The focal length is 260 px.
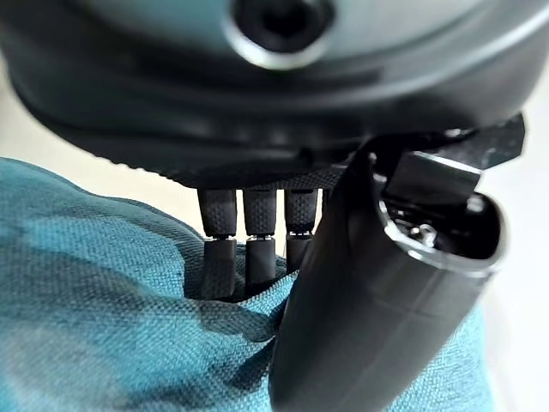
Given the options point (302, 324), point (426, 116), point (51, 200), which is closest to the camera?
point (426, 116)

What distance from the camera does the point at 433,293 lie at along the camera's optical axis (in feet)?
0.186

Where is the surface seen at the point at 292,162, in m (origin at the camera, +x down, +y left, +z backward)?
(-0.015, -0.002, -0.074)

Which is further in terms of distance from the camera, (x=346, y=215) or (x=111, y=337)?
(x=111, y=337)

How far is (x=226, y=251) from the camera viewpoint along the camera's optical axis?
0.399ft

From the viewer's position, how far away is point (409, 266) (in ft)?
0.181

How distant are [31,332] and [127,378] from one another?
0.036m

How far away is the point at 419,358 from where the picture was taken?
0.229 feet

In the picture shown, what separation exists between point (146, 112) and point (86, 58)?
0.013 m

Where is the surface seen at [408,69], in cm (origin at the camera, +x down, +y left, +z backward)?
(-2.7, -2.3, -4.9)

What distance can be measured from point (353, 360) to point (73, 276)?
102mm

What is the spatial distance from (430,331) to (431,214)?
29 millimetres

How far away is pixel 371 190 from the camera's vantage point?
6.1 centimetres

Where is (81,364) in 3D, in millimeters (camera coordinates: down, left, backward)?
(50, 70, -88)

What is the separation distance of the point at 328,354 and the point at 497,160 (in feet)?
0.221

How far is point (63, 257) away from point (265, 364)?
3.36 inches

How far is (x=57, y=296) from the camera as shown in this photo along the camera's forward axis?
3.62 inches

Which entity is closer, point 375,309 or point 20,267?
point 375,309

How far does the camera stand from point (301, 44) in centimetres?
4.7

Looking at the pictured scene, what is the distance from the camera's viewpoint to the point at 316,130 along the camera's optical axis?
0.201 ft

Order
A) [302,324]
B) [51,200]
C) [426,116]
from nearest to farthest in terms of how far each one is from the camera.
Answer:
[426,116], [302,324], [51,200]

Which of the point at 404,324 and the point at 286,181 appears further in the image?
the point at 286,181

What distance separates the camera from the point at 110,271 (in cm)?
9.7
